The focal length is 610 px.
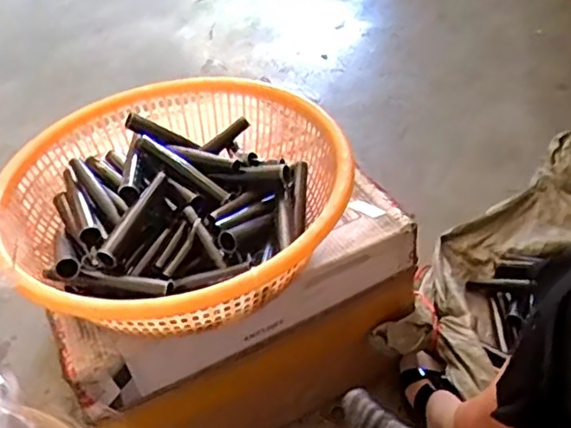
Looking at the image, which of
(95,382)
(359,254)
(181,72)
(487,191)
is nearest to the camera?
(95,382)

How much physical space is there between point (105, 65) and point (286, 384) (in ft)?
3.76

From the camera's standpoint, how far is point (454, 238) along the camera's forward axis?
107.4 cm

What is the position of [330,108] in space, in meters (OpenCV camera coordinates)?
(0.106, -0.247, 1.428)

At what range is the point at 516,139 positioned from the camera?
1.33 metres

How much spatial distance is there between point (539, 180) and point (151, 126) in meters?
0.79

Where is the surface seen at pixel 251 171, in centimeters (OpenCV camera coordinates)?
(-4.1, -5.2, 74.0)

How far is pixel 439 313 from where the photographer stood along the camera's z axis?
0.94 metres

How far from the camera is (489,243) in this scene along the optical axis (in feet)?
3.54

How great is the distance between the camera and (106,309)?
0.54m

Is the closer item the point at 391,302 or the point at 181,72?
the point at 391,302

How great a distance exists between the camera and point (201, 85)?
0.82 meters

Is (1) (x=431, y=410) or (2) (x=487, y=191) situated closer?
(1) (x=431, y=410)

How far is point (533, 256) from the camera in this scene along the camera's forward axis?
103.3cm

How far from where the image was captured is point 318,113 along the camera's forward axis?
733mm

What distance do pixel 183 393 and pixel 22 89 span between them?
123.6cm

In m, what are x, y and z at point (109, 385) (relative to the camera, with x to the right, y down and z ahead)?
(-0.192, 0.188, 0.661)

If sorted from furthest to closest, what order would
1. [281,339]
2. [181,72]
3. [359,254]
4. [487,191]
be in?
[181,72] > [487,191] > [281,339] > [359,254]

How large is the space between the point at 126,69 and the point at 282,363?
3.609ft

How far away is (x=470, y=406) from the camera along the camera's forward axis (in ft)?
2.38

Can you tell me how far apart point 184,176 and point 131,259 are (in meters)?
0.12

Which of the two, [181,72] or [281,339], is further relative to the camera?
[181,72]

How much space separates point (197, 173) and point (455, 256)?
533 millimetres
